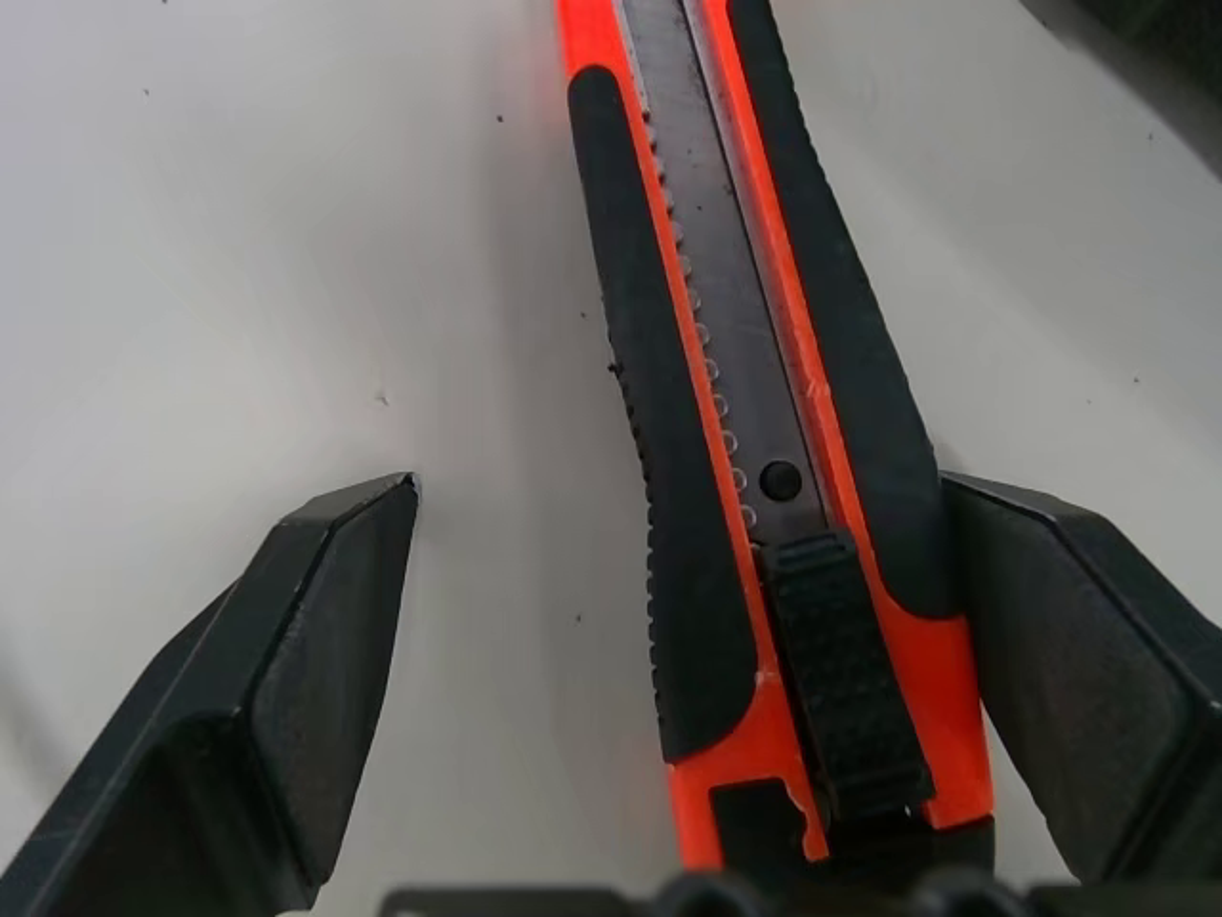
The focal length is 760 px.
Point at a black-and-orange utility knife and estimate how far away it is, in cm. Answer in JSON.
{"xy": [825, 753], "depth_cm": 7.7}
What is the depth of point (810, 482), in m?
0.086
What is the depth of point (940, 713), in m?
0.079
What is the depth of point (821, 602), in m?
0.081
